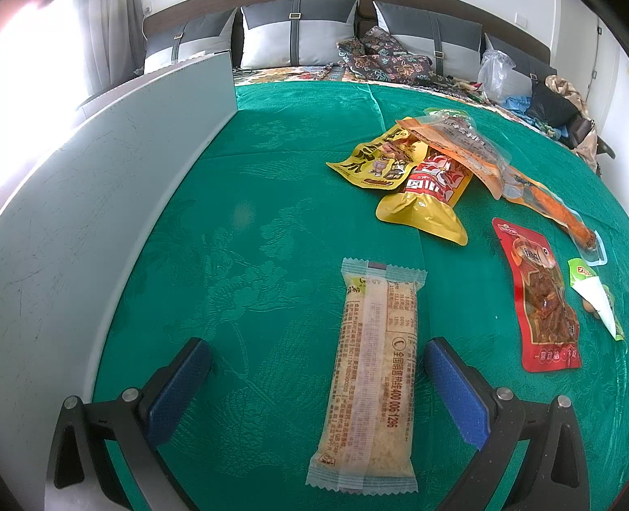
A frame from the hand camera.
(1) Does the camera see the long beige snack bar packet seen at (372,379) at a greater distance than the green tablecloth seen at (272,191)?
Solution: no
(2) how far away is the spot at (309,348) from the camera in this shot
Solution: It's 11.6 cm away.
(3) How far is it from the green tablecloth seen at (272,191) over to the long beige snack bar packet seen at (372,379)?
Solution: The distance is about 15.3 cm.
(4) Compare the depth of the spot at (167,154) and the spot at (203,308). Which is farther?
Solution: The spot at (167,154) is deeper.
